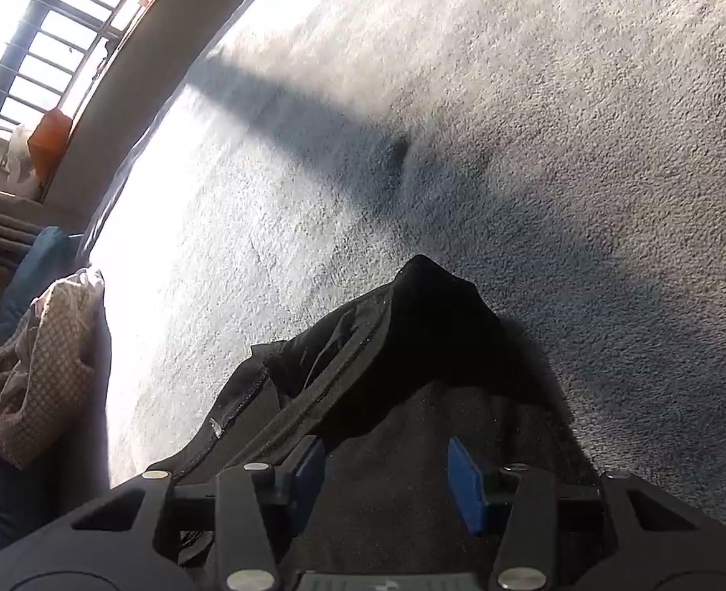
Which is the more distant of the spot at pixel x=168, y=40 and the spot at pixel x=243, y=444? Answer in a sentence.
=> When the spot at pixel x=168, y=40 and the spot at pixel x=243, y=444 are compared by camera distance, the farther is the spot at pixel x=168, y=40.
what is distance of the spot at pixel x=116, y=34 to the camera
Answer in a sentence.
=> In camera coordinates, the spot at pixel x=116, y=34 has a depth of 1765 mm.
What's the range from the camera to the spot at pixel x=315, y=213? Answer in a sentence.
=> Measured from the camera, the spot at pixel x=315, y=213 is 345 mm away.
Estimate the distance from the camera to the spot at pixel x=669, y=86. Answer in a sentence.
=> In this image, the depth of the spot at pixel x=669, y=86 is roughly 183 mm.
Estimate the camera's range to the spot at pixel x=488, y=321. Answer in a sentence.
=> The z-distance from the camera to the spot at pixel x=488, y=321 is 211 mm.
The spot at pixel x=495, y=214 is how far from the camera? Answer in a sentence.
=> The spot at pixel x=495, y=214 sits 241 mm from the camera.
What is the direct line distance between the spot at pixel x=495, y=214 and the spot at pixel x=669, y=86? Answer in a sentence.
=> The straight-line distance between the spot at pixel x=495, y=214 and the spot at pixel x=669, y=86 is 122 mm.
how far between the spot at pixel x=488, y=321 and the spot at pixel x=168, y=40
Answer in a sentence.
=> The spot at pixel x=488, y=321 and the spot at pixel x=168, y=40 sit about 1609 mm from each other.
